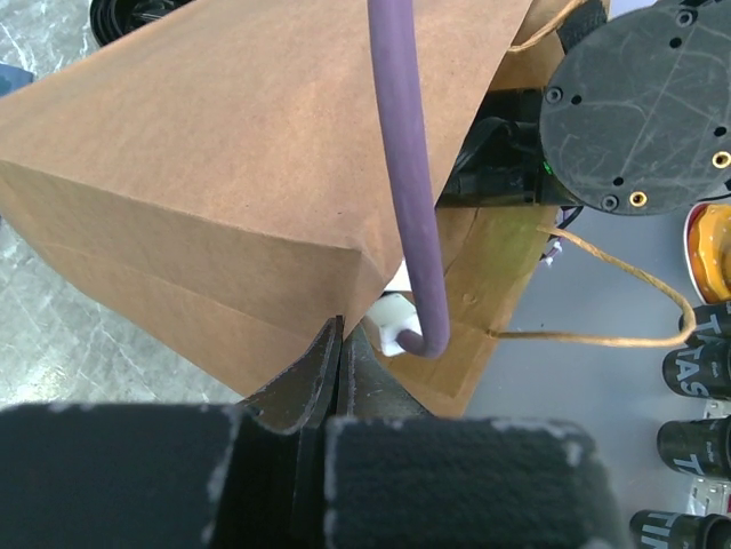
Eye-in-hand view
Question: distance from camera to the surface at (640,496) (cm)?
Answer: 56.4

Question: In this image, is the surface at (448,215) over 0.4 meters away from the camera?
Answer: No

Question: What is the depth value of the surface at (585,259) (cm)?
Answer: 61.6

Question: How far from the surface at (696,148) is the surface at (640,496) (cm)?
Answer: 60.4

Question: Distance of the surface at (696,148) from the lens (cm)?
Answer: 12.0

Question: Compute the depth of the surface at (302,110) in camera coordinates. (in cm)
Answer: 15.5

